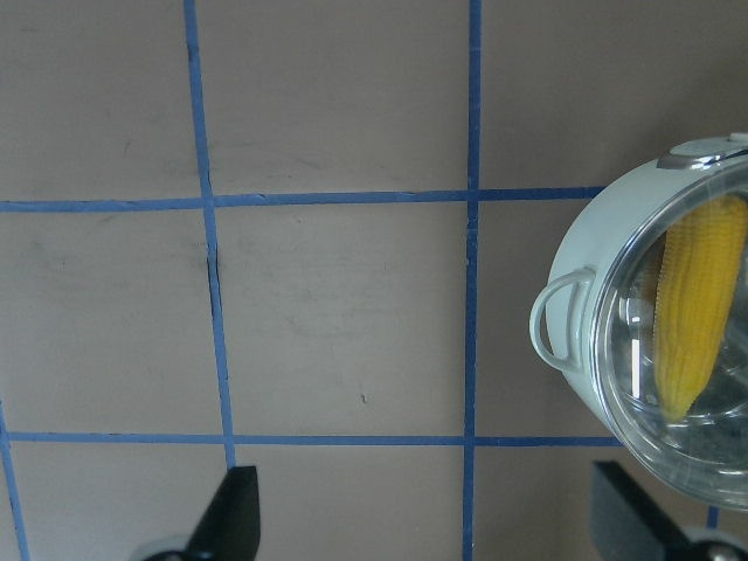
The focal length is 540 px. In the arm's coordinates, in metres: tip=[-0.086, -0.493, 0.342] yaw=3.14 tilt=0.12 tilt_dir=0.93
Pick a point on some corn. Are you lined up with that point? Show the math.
Corn: at (705, 242)
Going straight down, the gripper lands at: (417, 269)
Error right in the picture ≈ 0.206 m
Error up in the picture ≈ 0.036 m
Picture right, in the arm's axes = (cos(yaw), sin(yaw)) = (cos(3.14), sin(3.14)) = (-1.000, 0.002)
Picture up, in the arm's axes = (-sin(yaw), cos(yaw)) = (-0.002, -1.000)
Move = error right · picture right + error up · picture up = 0.206 · (-1.000, 0.002) + 0.036 · (-0.002, -1.000) = (-0.206, -0.036) m
New position = tip + move = (-0.086, -0.493) + (-0.206, -0.036) = (-0.292, -0.529) m
Length of the move = √((-0.206)² + (-0.036)²) = 0.209 m
Lined up (within 0.02 m)? 0.209 ≥ 0.02, so no
